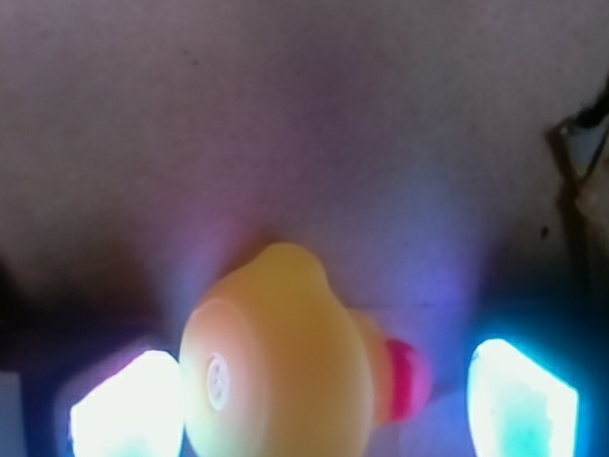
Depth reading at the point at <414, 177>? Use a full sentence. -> The point at <414, 177> lies at roughly 0.054 metres from the camera.
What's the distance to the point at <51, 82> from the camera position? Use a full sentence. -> In camera coordinates, the point at <51, 82> has a depth of 0.046 metres.
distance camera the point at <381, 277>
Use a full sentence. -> The camera depth at the point at <381, 277> is 0.061 metres.
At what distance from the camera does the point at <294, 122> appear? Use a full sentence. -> Seen from the camera, the point at <294, 122> lies at a depth of 0.050 metres.
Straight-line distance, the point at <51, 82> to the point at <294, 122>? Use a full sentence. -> distance from the point at <51, 82> to the point at <294, 122> is roughly 0.032 metres
